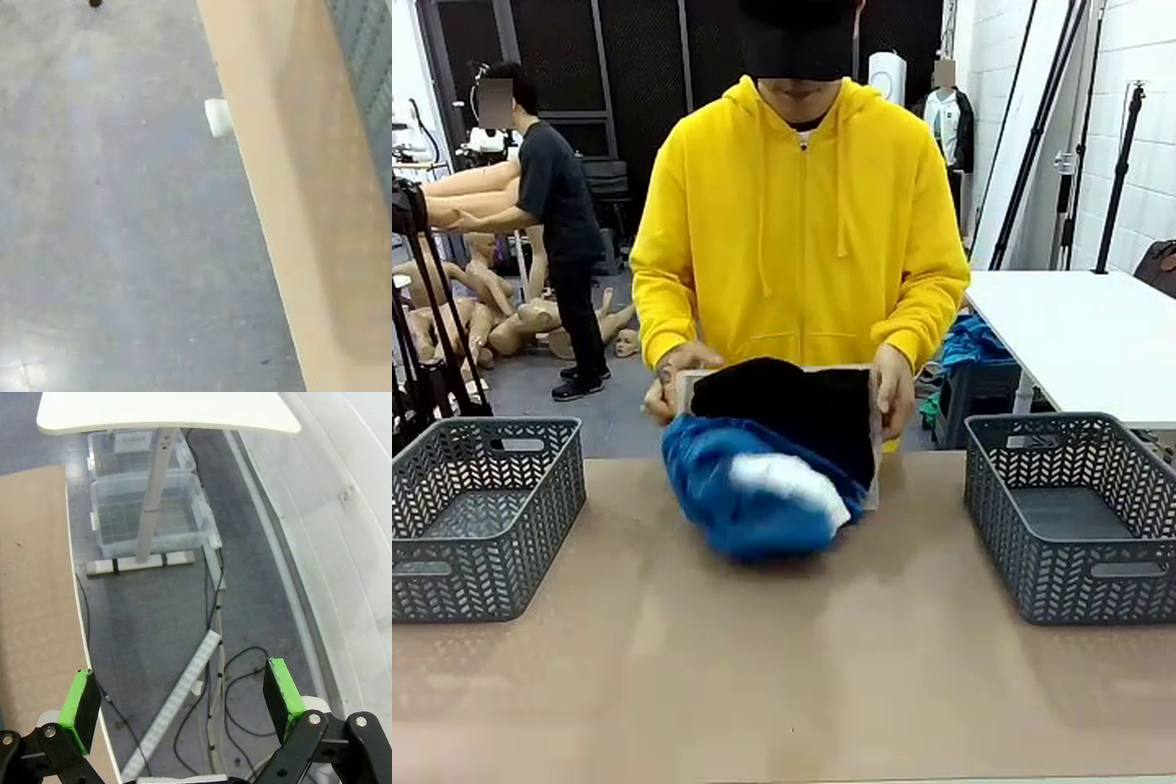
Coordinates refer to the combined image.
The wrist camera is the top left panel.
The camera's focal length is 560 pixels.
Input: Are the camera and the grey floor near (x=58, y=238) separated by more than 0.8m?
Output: yes
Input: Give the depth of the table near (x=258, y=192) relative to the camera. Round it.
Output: approximately 0.33m
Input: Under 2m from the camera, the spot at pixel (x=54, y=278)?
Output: yes
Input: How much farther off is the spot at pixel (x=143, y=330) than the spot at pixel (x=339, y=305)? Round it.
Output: approximately 0.88m
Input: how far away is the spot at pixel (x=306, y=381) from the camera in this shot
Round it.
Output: approximately 0.31m
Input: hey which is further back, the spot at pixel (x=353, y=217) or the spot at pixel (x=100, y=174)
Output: the spot at pixel (x=100, y=174)
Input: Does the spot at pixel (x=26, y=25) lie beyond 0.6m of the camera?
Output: yes
